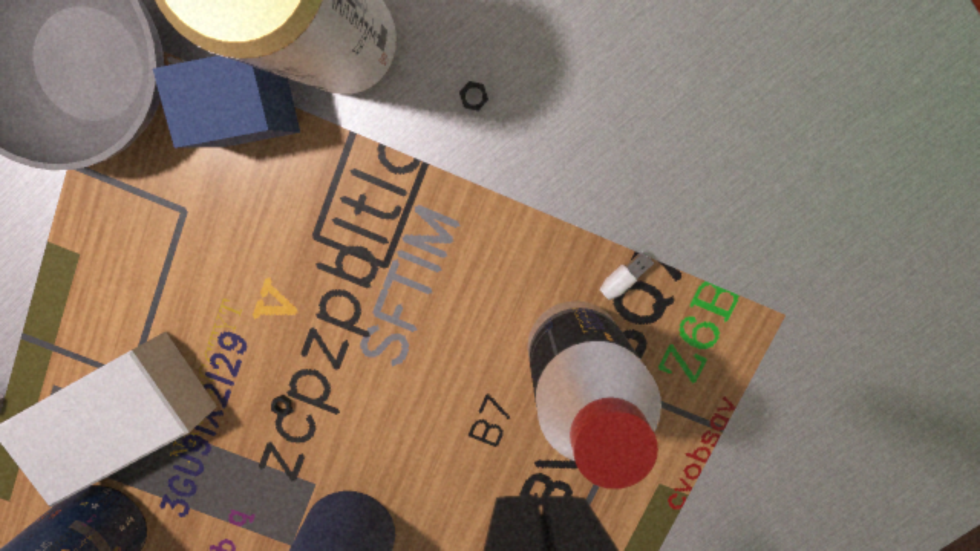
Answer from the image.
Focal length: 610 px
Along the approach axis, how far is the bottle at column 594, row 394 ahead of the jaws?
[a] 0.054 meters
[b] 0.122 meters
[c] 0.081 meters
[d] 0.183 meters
[b] 0.122 meters
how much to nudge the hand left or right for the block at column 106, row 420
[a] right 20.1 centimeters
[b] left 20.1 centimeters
[b] left 20.1 centimeters
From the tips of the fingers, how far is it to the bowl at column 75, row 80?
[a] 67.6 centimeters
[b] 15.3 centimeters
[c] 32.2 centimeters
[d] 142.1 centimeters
[c] 32.2 centimeters
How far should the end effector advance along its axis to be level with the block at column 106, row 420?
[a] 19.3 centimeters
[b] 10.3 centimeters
[a] 19.3 centimeters
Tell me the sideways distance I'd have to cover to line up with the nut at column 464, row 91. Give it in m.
left 0.020 meters
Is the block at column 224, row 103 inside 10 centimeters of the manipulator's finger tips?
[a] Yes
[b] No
[b] No
